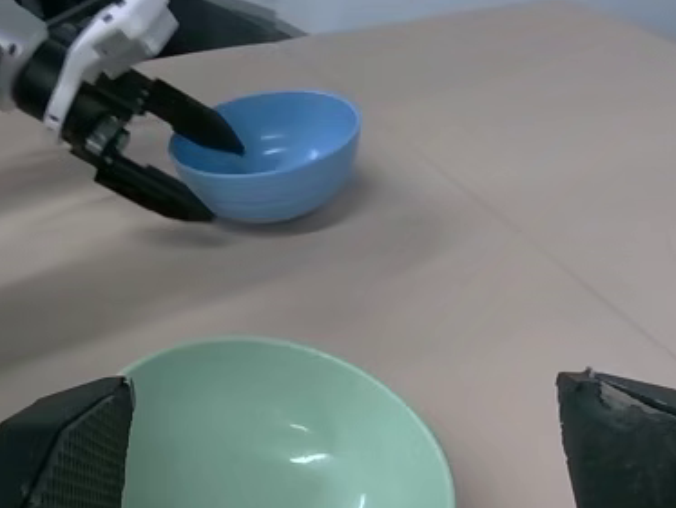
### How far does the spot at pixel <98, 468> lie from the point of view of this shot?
8.2 centimetres

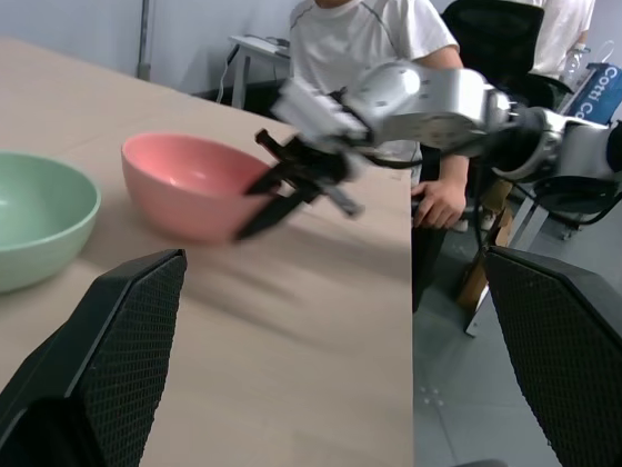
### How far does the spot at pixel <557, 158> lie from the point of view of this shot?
39.6 centimetres

